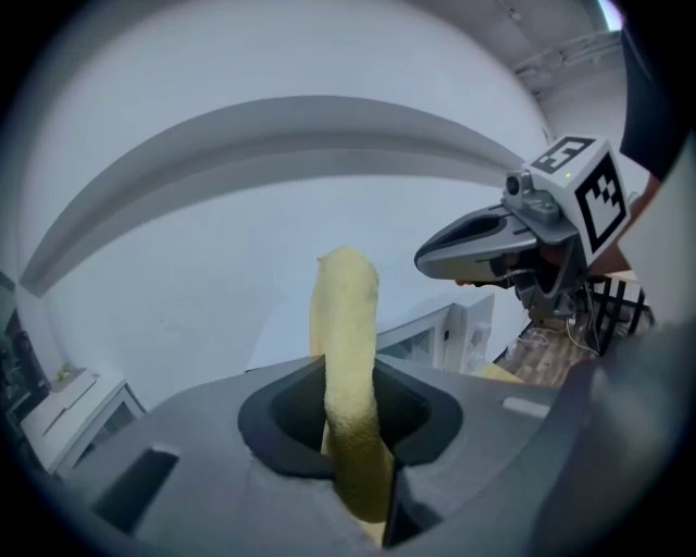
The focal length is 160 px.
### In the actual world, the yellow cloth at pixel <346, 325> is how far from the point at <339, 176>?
50.7 cm

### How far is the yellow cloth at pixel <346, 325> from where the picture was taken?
9.3 cm

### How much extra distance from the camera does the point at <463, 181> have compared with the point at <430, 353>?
31.0 cm

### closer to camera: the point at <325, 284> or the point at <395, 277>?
the point at <325, 284>

